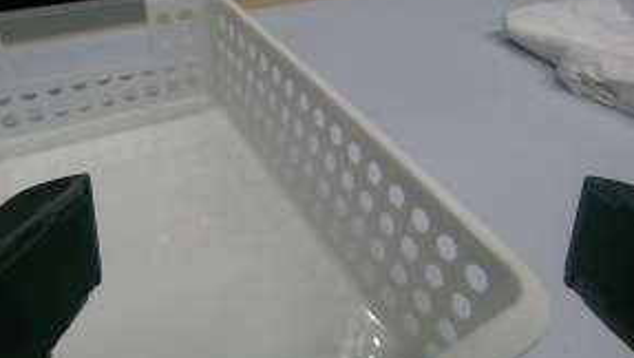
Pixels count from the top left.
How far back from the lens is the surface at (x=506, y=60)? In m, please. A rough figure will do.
0.42m from the camera.
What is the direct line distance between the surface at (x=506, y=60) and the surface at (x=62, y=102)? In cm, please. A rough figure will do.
~35cm
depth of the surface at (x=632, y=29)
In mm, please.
About 442mm from the camera.
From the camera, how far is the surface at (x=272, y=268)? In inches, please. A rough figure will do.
Looks like 9in.
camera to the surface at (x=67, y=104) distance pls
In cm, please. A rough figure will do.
Maybe 28cm.
